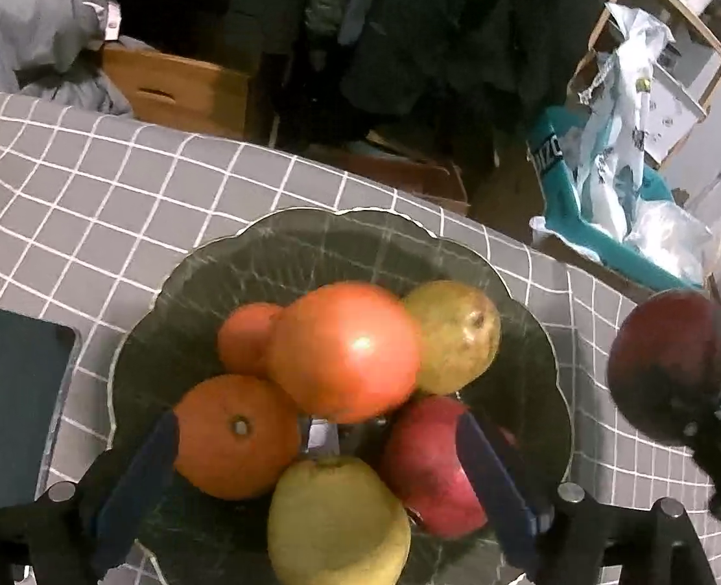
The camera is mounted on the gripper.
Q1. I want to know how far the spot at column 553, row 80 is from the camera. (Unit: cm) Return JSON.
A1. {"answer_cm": 43.7}

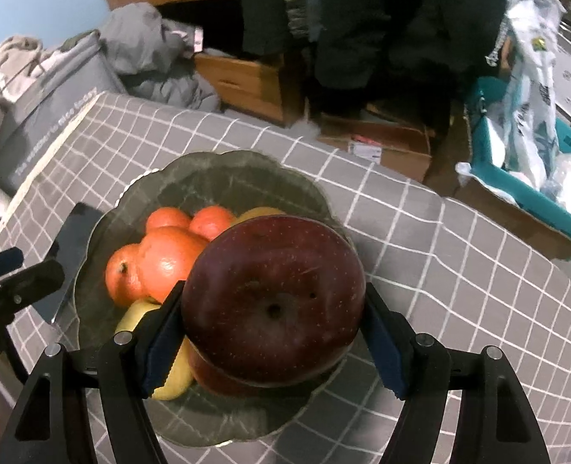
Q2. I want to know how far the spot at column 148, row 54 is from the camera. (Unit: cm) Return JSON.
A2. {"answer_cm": 49.7}

